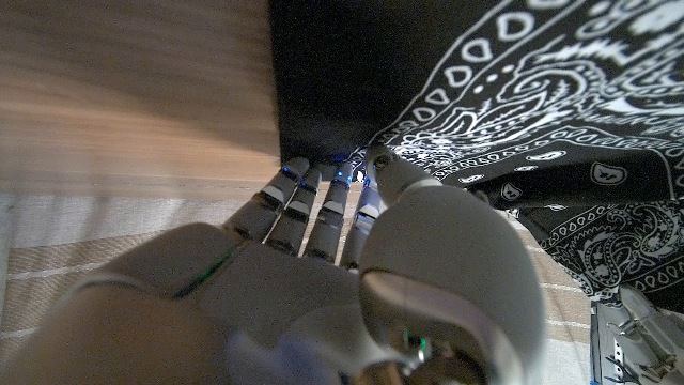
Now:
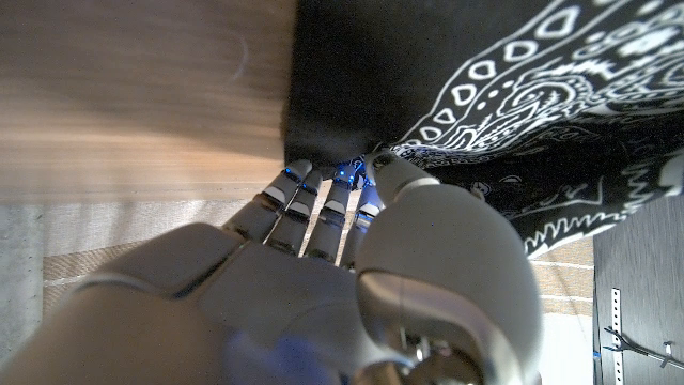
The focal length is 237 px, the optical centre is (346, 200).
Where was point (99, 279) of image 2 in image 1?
on the gripper
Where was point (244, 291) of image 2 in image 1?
on the gripper
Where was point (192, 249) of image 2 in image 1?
on the gripper
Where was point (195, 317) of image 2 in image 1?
on the gripper
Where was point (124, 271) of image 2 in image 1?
on the gripper
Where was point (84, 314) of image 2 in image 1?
on the gripper
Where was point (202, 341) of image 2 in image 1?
on the gripper
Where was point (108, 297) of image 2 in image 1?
on the gripper
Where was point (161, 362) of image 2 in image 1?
on the gripper
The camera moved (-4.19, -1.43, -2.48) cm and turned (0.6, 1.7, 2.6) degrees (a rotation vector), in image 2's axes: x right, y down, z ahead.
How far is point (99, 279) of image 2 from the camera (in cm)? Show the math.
Same point in image 1: it moves with the camera, so can't triangulate
Depth by eye: about 5.4 cm
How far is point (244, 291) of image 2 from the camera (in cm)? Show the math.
Same point in image 1: it moves with the camera, so can't triangulate
Depth by eye: about 6.3 cm
